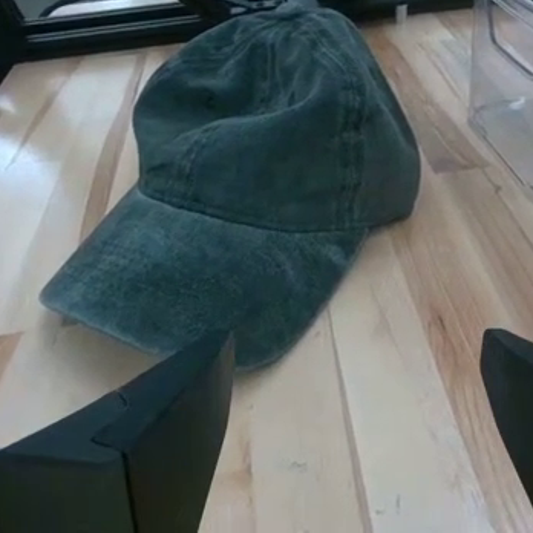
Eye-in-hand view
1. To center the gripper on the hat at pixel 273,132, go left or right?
left
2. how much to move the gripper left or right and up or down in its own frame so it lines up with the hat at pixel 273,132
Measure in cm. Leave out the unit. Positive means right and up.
(-3.0, 2.8)
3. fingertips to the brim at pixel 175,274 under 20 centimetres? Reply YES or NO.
YES
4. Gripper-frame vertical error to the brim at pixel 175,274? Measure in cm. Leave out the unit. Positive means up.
-3.1
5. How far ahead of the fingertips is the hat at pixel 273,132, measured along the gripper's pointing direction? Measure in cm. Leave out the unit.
16.0
